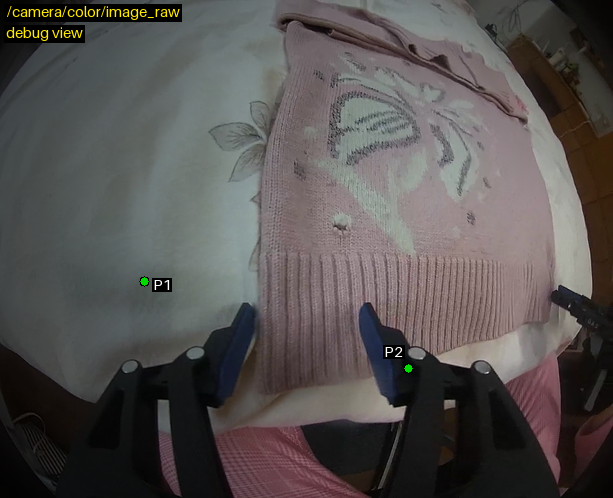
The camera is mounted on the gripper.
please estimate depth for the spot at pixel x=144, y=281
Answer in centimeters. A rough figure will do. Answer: 11
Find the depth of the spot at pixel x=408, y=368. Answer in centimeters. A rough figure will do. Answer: 7
